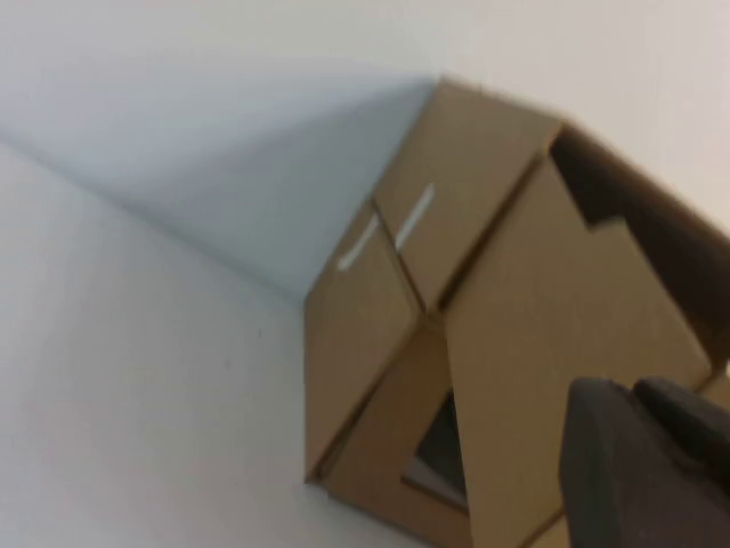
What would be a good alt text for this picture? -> A tilted, blurry view of tan, box-like panels against pale walls, with a dark gripper at the lower right.
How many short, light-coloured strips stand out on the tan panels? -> Two
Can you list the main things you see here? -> Tan panelled furniture or boxes, pale walls, dark gripper tips
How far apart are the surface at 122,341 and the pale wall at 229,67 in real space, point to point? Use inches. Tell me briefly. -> Somewhere around 11.1 inches.
